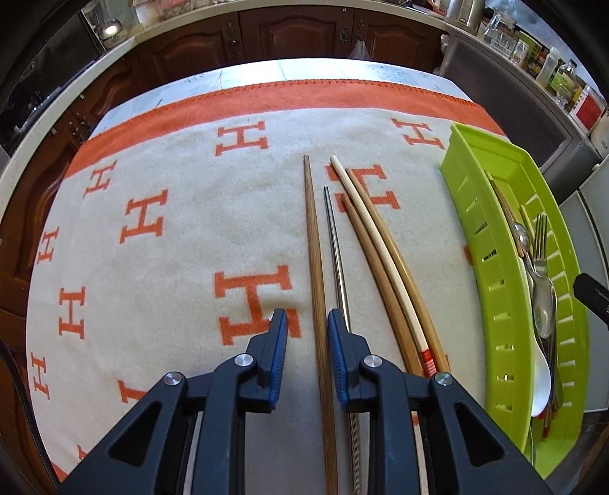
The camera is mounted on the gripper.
I'm wondering how far the long brown wooden chopstick at column 318, row 274 is from point column 406, row 128.
18.1 centimetres.

Which one's further back, the long brown wooden chopstick at column 318, row 274 or point column 410, row 77?
Point column 410, row 77.

What's the range from the camera to the blanket-covered bench at column 171, row 248?
14.5 centimetres.

Find how much deeper point column 195, row 172 is than point column 319, row 265 in this image.
3.2 centimetres.

Which of point column 351, row 229 and point column 306, row 320 is the camera farther from?
Point column 351, row 229.

From this vantage point, how far off is point column 406, row 128?
19.5 centimetres.

Need depth of point column 125, row 254 from the camera.
14.3 centimetres.

